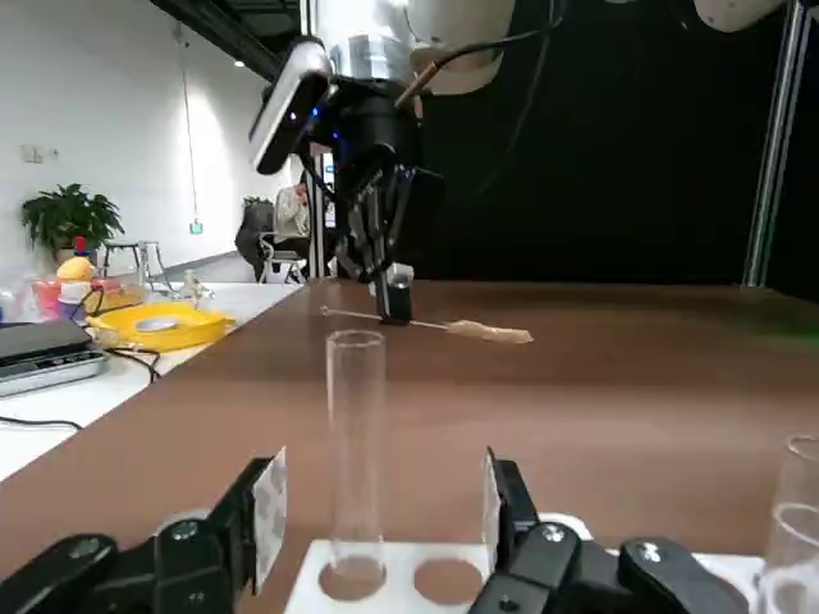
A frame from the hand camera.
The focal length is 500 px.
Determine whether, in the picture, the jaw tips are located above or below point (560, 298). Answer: Below
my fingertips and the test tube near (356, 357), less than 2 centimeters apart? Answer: No
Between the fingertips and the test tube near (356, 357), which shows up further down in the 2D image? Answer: The fingertips
